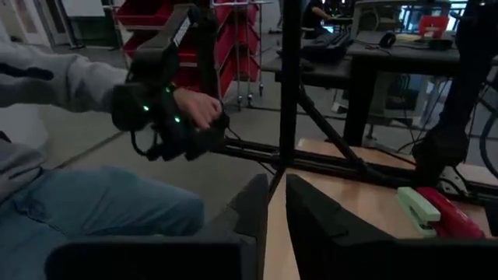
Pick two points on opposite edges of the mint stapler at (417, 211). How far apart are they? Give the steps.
Real size ≈ 5.5 cm
Edge pixels: (410, 219), (428, 200)
Apparent size = sqrt((428 - 410)^2 + (219 - 200)^2) = 26 px
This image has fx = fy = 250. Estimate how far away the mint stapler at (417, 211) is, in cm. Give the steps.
Depth = focal length * real size / apparent size = 250 * 5.5 / 26 = 52.9 cm
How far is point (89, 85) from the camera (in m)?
0.488
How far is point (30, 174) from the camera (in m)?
0.593
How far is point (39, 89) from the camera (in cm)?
49.9
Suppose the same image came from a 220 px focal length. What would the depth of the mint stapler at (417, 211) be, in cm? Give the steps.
Depth = focal length * real size / apparent size = 220 * 5.5 / 26 = 46.5 cm
